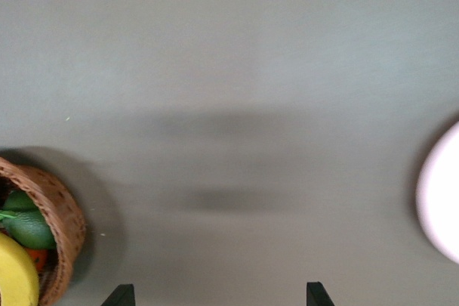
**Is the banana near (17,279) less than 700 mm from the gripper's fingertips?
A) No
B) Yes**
B)

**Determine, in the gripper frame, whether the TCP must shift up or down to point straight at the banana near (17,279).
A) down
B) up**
A)

